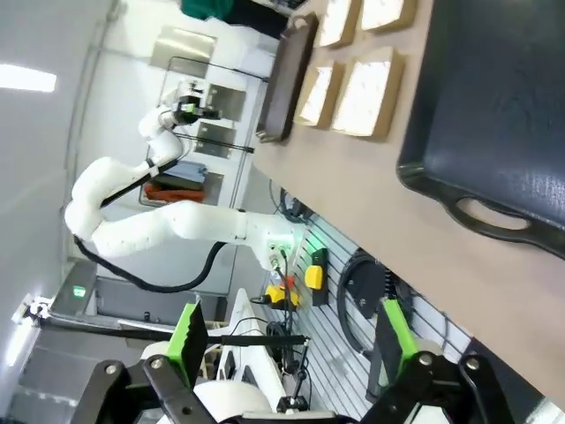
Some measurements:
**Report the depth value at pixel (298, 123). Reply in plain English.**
In camera coordinates, pixel (298, 123) has a depth of 72.9 centimetres.

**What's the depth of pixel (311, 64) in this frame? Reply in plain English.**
From the viewpoint of this photo, pixel (311, 64) is 75.6 centimetres away.

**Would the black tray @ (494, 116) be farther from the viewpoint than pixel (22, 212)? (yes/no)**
no

